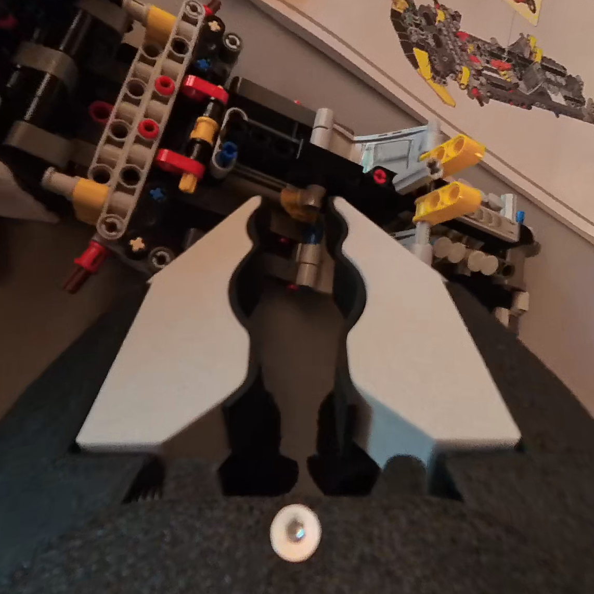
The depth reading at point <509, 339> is 0.08 meters.
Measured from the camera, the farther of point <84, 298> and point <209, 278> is point <84, 298>.
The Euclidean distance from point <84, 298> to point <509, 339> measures 0.12 meters.
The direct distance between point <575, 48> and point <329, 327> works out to 0.26 meters.
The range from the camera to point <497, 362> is 0.08 meters.
